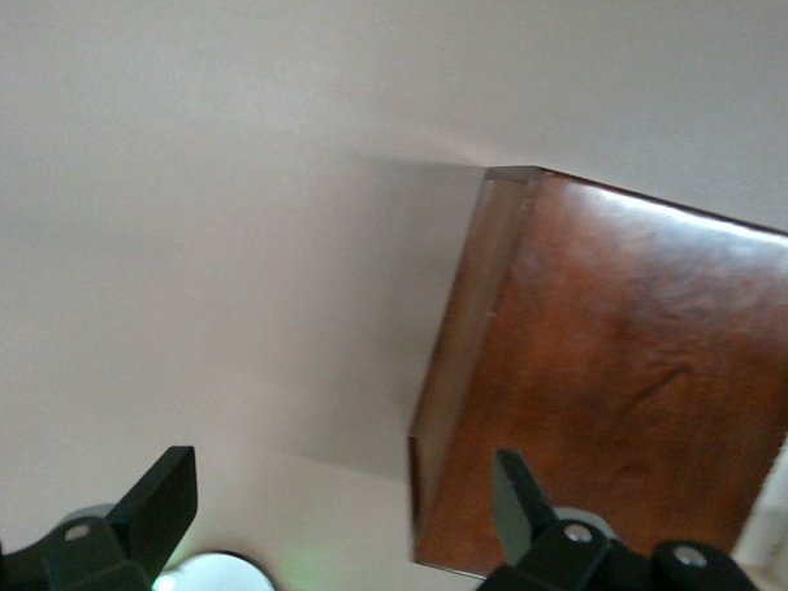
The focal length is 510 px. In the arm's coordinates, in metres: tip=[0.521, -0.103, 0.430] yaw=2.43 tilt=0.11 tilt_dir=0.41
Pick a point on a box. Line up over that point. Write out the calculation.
Box: at (606, 372)
Going straight down, the gripper lands at: (384, 269)
Error right in the image ≈ 0.177 m
Error up in the image ≈ -0.049 m
Image right, in the arm's axes = (cos(yaw), sin(yaw)) = (cos(2.43), sin(2.43)) = (-0.757, 0.653)
Image up, in the arm's axes = (-sin(yaw), cos(yaw)) = (-0.653, -0.757)
Move = error right × image right + error up × image up = 0.177 × (-0.757, 0.653) + (-0.049) × (-0.653, -0.757) = (-0.102, 0.153) m
New position = tip + move = (0.521, -0.103) + (-0.102, 0.153) = (0.419, 0.050) m
Distance to move = √((-0.102)² + 0.153²) = 0.184 m
Lined up to begin with (within 0.02 m)? 0.184 ≥ 0.02, so no
